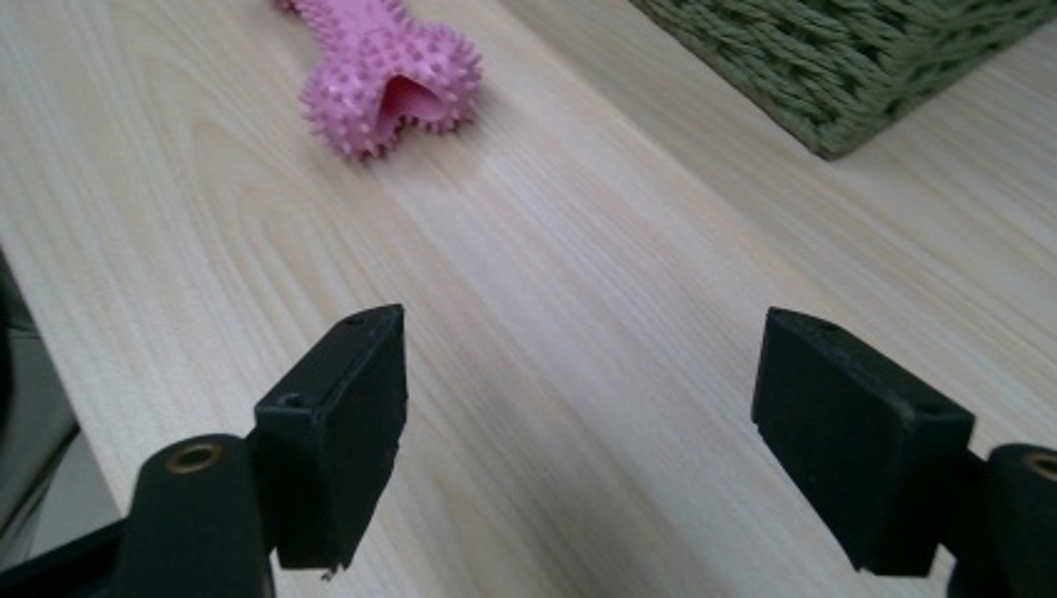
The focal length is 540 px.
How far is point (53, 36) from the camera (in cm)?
21.3
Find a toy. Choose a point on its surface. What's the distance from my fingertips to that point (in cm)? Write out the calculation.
Where the fingertips would meet: at (570, 330), depth ≈ 11.2 cm
Toy: at (387, 68), depth ≈ 16.7 cm
Forward = object depth − fingertip depth = 16.7 − 11.2 = 5.5 cm
Right of the fingertips ≈ -5.2 cm
Down from the fingertips ≈ -7.8 cm
Straight-line distance = √(forward² + right² + down²) = √(5.5² + (-5.2)² + (-7.8)²) = 10.9 cm
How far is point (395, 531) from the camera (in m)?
0.135
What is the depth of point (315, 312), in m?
0.161
